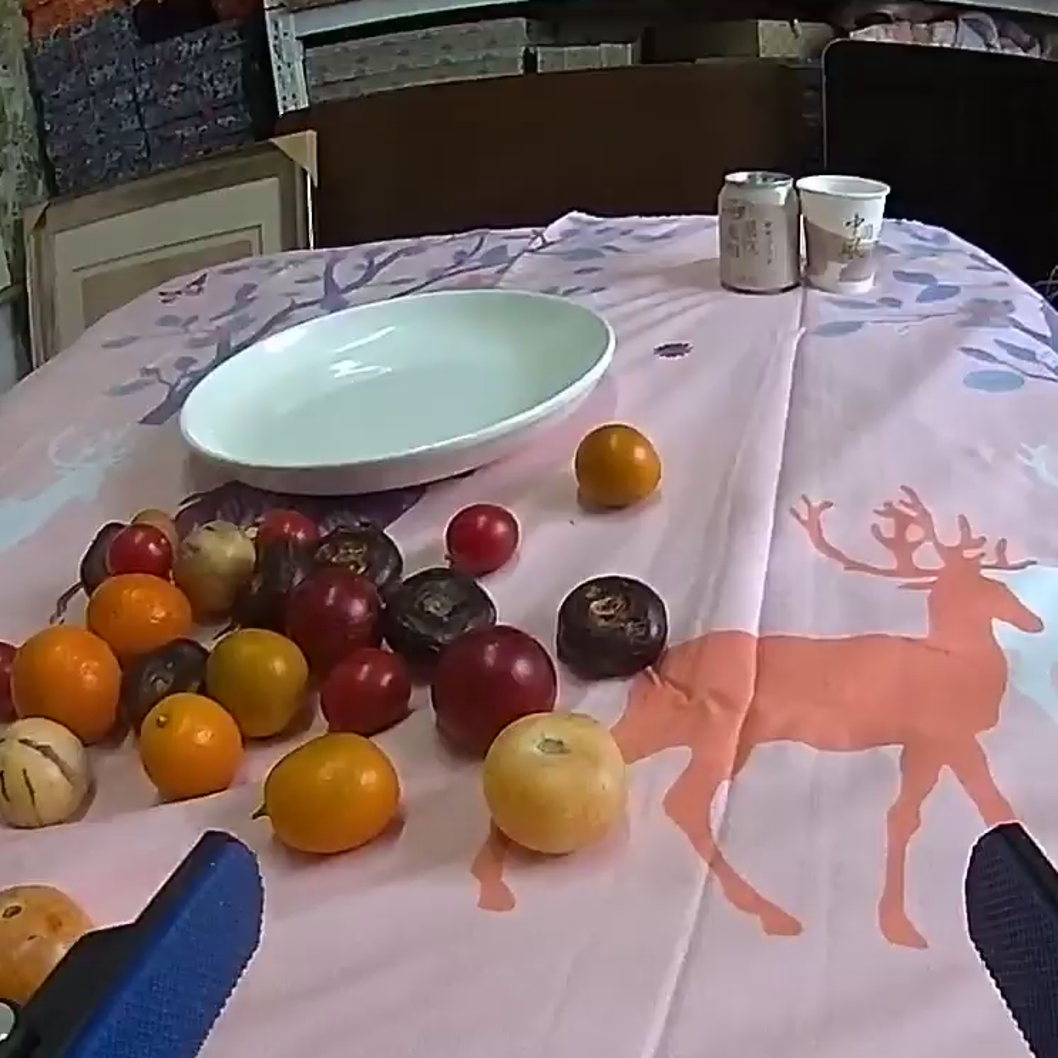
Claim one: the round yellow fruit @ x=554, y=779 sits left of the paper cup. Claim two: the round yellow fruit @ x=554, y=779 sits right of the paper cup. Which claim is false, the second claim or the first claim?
the second claim
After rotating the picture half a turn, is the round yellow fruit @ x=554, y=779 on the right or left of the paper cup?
right
